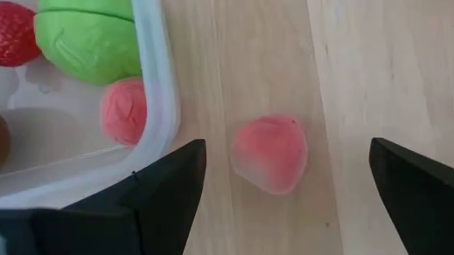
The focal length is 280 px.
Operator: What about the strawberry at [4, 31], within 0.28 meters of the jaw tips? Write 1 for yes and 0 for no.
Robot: 1
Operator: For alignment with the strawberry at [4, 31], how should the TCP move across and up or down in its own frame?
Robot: left by 0.126 meters, up by 0.041 meters
